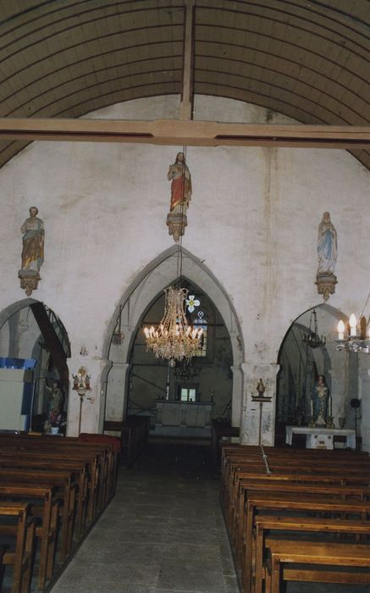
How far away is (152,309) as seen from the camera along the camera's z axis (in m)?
28.4

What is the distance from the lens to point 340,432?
14.1 m

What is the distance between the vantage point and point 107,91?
14344 mm

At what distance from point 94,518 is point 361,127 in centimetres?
734

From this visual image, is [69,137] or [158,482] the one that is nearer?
[69,137]

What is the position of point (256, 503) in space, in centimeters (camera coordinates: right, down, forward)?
(79, 231, 623)

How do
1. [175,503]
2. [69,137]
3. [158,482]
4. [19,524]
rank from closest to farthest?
[19,524] < [69,137] < [175,503] < [158,482]

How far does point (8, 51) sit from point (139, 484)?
379 inches

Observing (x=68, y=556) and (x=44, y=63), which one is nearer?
(x=68, y=556)

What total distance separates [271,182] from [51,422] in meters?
9.37

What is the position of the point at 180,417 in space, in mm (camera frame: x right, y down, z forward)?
(-179, 5096, 23562)

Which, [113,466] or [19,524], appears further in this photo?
[113,466]

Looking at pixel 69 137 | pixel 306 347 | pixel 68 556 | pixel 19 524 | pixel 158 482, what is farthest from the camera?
pixel 306 347

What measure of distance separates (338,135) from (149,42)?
21.0 ft

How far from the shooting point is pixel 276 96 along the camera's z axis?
46.4 feet

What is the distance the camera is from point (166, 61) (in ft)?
43.7

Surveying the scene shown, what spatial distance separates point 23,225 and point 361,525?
458 inches

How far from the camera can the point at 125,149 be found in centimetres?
1491

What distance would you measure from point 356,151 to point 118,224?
6460 mm

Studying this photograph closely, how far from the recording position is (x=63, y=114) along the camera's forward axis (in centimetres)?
1437

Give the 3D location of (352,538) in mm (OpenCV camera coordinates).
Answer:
(2555, 3683, 8500)

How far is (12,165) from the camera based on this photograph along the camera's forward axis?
14.9 metres

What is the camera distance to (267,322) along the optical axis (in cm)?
1434
